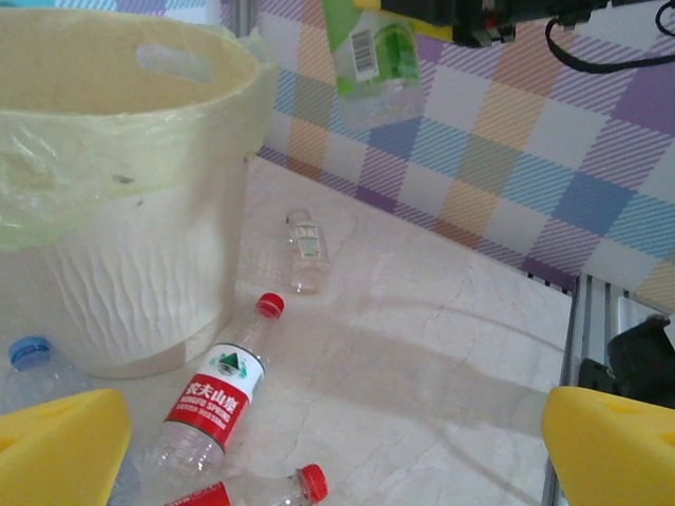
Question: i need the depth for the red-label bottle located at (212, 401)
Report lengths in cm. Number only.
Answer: 36.8

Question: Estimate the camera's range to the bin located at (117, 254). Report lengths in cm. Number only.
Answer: 31.6

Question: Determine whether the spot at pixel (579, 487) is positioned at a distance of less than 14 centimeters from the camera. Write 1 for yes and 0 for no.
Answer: 1

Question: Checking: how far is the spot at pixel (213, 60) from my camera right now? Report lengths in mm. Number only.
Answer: 428

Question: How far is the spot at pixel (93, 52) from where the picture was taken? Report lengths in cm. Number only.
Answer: 42.6

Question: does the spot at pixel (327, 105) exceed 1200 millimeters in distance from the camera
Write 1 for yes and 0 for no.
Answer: 0

